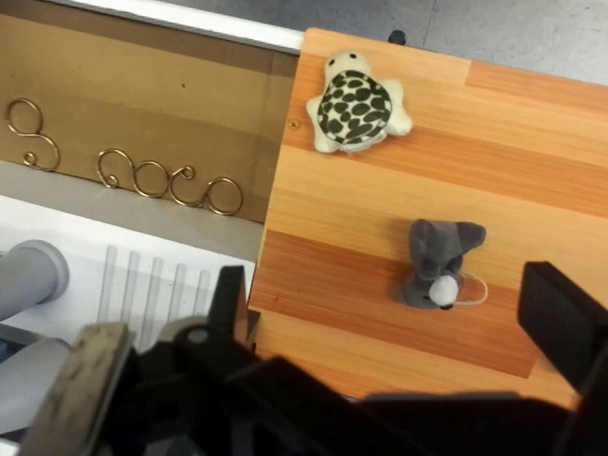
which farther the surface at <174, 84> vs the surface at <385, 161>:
the surface at <174, 84>
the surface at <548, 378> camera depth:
35.5 centimetres
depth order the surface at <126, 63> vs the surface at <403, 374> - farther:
the surface at <126, 63>
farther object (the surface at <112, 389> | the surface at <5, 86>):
the surface at <5, 86>
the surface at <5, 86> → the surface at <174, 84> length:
16.6 centimetres
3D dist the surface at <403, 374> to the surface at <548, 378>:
10.0 centimetres
